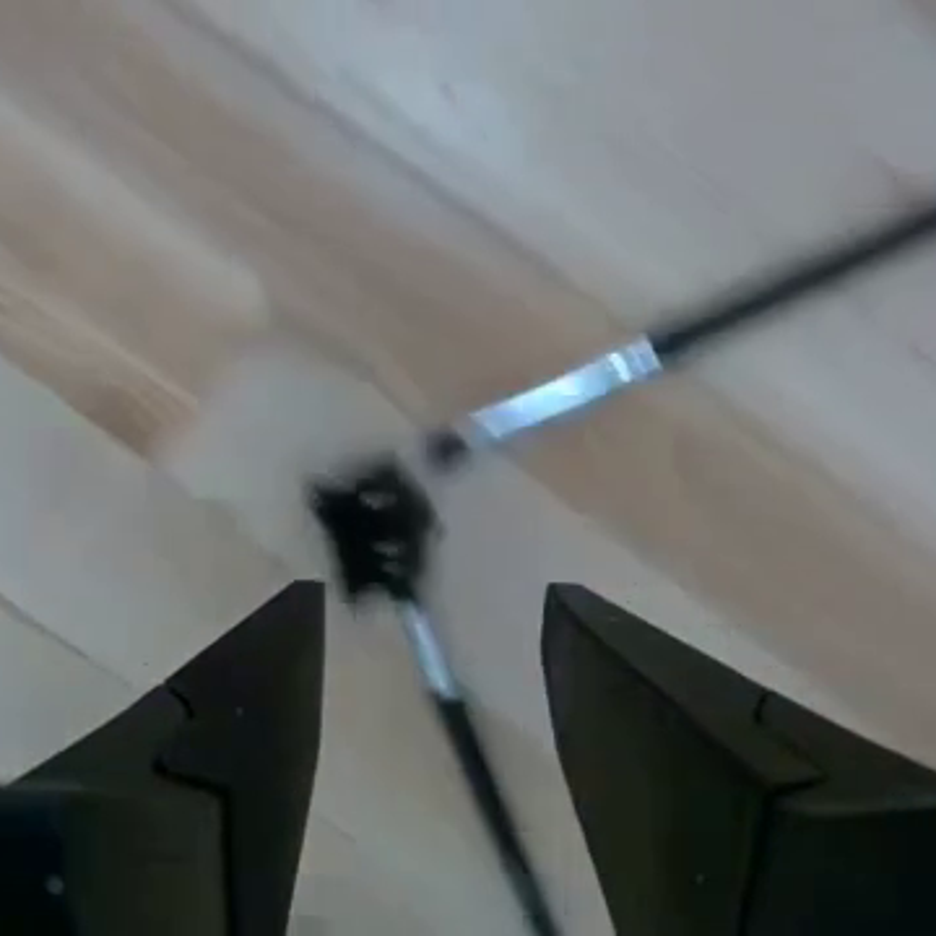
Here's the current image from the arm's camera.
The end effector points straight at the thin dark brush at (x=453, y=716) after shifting 0.01 m to the right and 0.06 m down.
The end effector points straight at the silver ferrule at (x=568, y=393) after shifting 0.03 m to the right and 0.01 m up.
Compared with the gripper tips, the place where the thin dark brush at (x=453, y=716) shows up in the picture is lower.
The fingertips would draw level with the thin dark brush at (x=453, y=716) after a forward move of 0.06 m.
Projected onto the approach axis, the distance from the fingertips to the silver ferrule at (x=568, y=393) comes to 0.07 m.
